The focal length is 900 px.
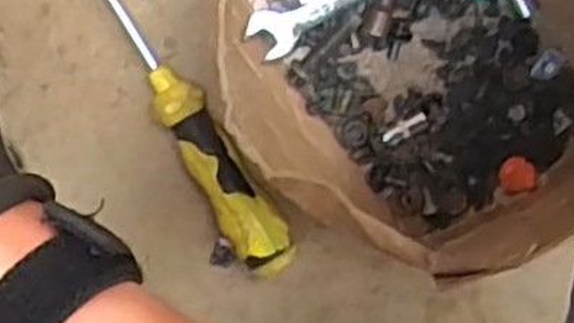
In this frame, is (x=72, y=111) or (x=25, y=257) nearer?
(x=25, y=257)

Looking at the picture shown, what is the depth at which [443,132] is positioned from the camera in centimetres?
47.1

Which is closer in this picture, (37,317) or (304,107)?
(37,317)

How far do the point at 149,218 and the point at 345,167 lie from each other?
4.40 inches

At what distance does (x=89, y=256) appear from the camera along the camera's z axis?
241 millimetres

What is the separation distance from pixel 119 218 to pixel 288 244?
9.7 cm

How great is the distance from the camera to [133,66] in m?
0.478

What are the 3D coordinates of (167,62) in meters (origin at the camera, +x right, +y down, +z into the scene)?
(-0.064, -0.053, 0.479)

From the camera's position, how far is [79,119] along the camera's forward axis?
0.486m

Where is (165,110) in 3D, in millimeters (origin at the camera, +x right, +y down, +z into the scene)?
(-62, -26, 459)

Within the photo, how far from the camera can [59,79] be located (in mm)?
483

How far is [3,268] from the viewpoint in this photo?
24.0 cm

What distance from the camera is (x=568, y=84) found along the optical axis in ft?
1.524

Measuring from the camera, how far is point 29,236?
9.61 inches

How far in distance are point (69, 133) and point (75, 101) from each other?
18 millimetres

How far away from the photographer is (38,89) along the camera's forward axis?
48.6 centimetres

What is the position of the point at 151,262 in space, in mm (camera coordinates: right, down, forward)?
(-75, 56, 500)

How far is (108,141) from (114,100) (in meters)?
0.023

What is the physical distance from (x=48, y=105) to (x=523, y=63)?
25.2 cm

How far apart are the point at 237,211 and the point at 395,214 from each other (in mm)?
87
